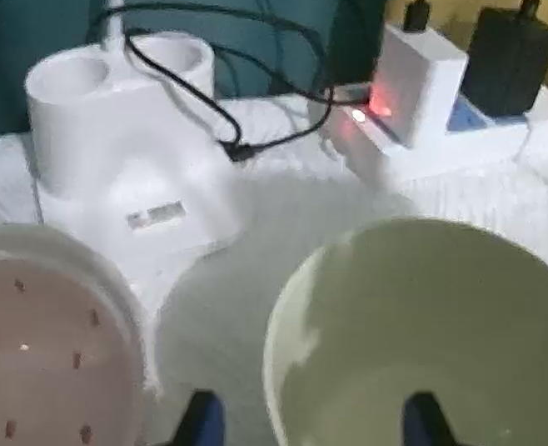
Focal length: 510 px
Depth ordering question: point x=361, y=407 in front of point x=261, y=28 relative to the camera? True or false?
True
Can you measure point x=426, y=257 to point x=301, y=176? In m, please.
About 0.122 m
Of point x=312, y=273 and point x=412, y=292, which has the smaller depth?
Point x=312, y=273
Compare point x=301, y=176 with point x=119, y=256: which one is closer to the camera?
Point x=119, y=256
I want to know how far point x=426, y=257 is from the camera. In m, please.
About 0.175 m
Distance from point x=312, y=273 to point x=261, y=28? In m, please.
About 0.194 m
